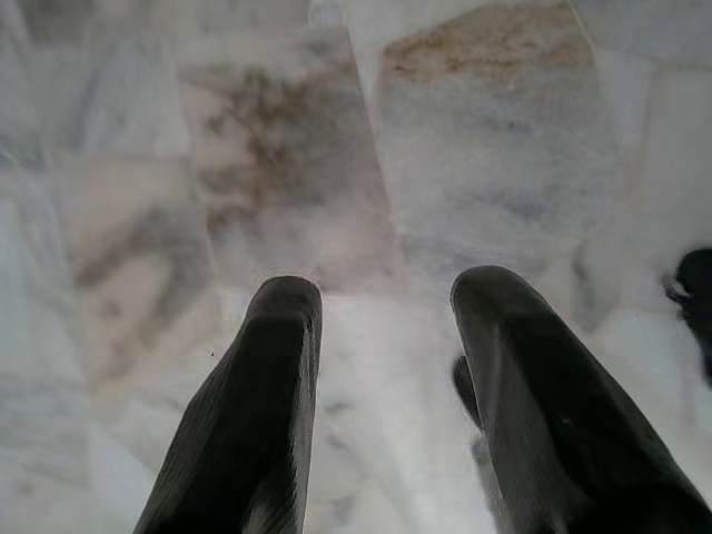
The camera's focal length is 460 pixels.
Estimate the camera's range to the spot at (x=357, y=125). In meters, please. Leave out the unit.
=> 0.696
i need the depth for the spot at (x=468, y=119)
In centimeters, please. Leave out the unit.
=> 65.2
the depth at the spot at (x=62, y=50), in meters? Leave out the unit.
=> 0.896
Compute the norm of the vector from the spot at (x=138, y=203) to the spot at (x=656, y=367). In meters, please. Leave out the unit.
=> 0.879
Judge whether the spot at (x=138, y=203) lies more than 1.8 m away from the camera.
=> Nope
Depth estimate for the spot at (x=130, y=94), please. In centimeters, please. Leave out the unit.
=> 85.4
